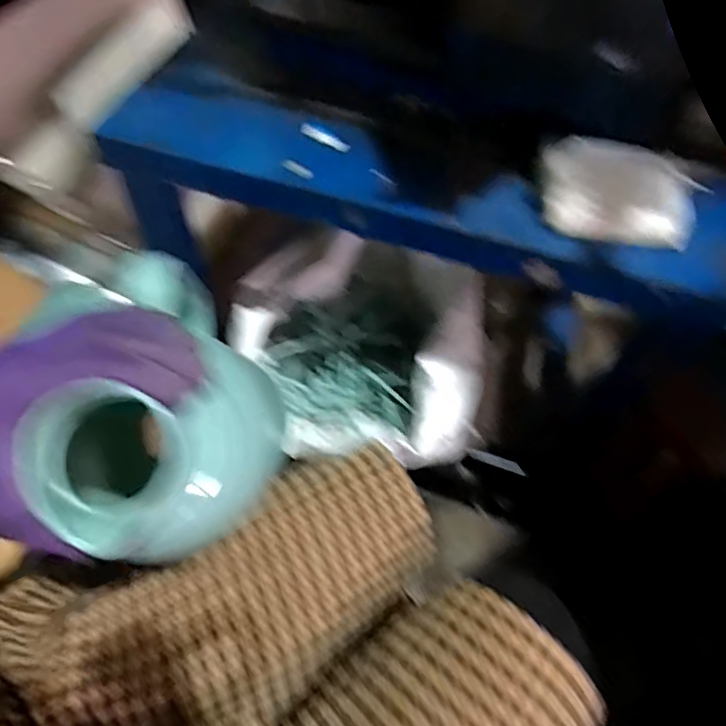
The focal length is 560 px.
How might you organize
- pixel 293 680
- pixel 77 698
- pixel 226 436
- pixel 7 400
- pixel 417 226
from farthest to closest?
pixel 417 226 > pixel 293 680 > pixel 77 698 > pixel 226 436 > pixel 7 400

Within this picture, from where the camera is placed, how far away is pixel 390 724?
1.103 feet

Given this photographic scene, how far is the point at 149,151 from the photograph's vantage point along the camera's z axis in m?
0.54

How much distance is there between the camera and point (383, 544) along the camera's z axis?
0.41 meters

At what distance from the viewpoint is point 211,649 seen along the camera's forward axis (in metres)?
0.37

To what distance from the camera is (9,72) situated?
81.9cm

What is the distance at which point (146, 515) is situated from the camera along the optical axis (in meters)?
0.28

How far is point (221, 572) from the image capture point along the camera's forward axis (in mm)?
384

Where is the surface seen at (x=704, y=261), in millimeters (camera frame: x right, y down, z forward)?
(306, -91, 500)

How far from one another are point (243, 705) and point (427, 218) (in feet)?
1.34

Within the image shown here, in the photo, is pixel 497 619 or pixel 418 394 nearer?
pixel 497 619

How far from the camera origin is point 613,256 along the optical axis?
48.8 cm

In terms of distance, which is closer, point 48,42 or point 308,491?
point 308,491

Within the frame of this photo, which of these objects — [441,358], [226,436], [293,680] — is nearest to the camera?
[226,436]

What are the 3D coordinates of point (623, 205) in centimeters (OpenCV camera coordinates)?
(22.7, -13.8, 48.8)

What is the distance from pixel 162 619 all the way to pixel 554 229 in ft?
1.45

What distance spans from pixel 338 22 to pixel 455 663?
582mm

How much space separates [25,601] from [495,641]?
353 millimetres

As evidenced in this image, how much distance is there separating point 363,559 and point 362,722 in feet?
0.33

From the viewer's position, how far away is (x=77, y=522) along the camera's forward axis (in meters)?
0.27

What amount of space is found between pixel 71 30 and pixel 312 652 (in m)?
0.97

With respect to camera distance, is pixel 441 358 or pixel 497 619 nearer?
pixel 497 619

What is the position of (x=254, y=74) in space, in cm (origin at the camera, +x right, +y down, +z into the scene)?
(-11.8, -31.3, 60.7)
